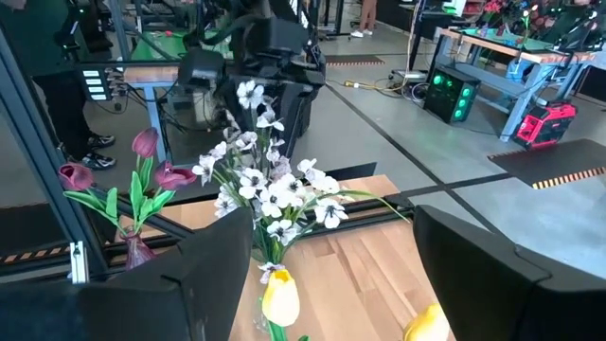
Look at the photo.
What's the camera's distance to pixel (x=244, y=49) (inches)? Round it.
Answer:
Depth: 14 inches.
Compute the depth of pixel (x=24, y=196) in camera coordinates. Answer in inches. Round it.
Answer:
That's 76 inches.
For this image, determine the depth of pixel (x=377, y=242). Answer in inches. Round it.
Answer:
Around 29 inches.
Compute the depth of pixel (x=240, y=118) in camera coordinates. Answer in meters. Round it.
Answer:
0.36 meters, roughly.
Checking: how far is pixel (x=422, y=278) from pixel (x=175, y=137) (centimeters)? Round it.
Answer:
roughly 211 centimeters
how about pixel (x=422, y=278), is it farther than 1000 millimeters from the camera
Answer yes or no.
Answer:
no
